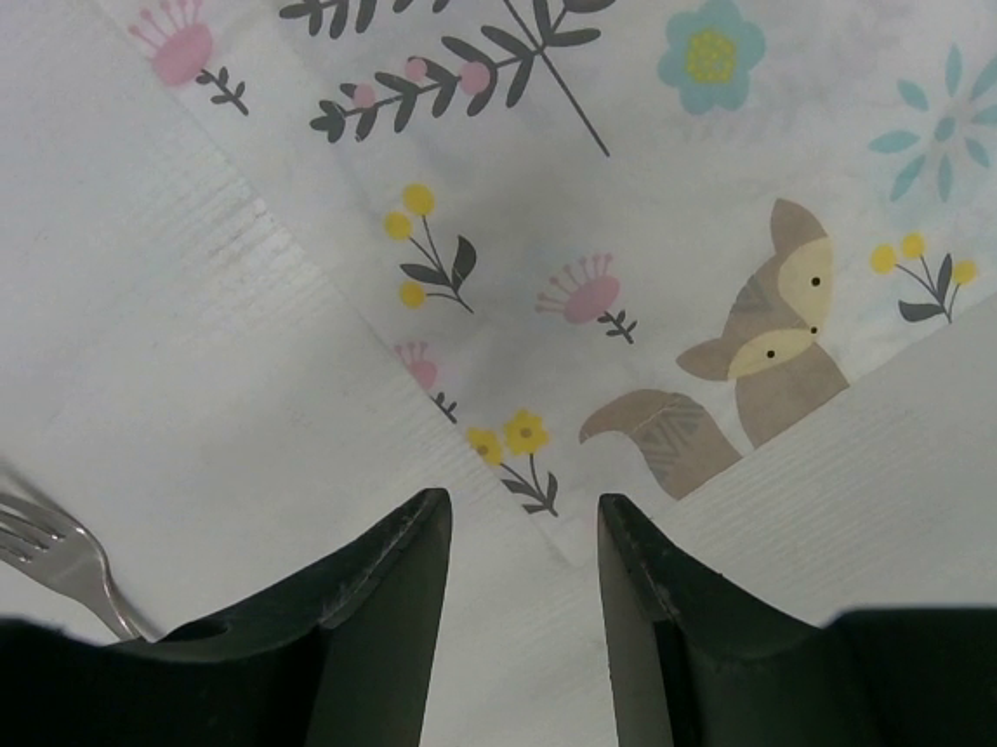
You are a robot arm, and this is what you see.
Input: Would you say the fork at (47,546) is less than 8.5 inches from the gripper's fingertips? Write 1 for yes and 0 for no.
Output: 1
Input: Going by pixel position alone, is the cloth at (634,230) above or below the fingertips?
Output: The cloth at (634,230) appears above the fingertips in the photo.
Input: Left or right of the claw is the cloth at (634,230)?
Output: For the cloth at (634,230), it's right.
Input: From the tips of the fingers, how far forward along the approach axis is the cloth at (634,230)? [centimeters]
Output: Around 8 centimeters to go.
